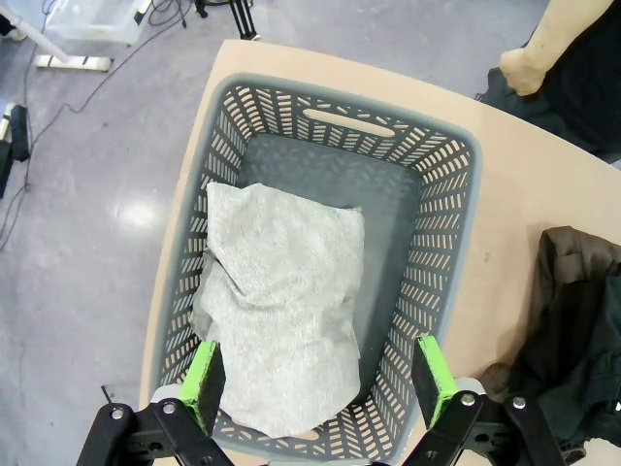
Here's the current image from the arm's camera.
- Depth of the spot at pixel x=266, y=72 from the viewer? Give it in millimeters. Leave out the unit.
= 385
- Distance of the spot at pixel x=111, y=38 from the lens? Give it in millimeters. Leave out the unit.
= 1215
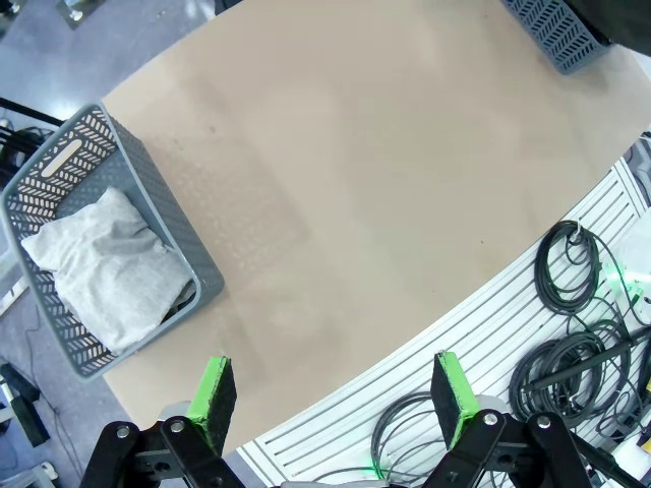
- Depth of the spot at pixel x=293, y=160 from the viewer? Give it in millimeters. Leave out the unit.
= 502
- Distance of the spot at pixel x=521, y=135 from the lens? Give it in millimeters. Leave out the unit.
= 498
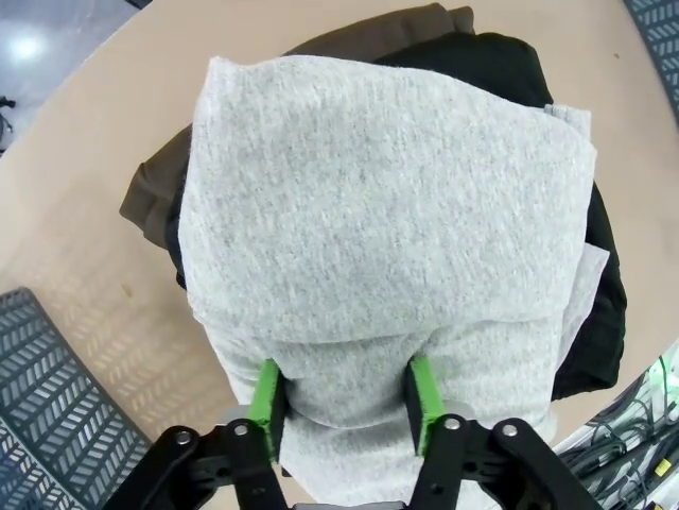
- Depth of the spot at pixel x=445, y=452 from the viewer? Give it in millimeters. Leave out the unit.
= 88
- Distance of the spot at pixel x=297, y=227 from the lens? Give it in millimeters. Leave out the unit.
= 111
